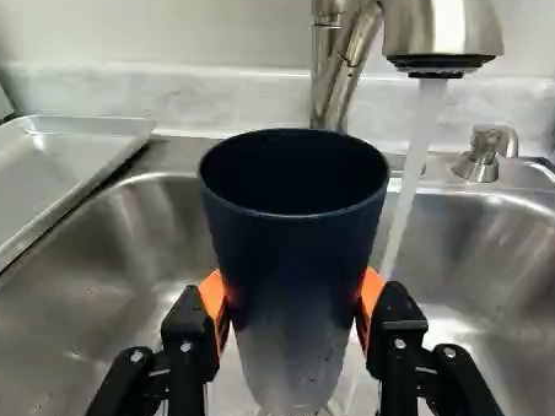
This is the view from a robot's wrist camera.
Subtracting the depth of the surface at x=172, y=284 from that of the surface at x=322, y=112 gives -97 millimetres.
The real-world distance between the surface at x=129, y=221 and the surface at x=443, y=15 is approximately 336 millimetres.
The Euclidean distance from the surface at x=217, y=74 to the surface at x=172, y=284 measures 302 millimetres.
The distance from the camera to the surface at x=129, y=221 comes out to 336 millimetres.
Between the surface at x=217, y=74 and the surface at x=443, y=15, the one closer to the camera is the surface at x=443, y=15.
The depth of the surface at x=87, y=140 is 402 millimetres.
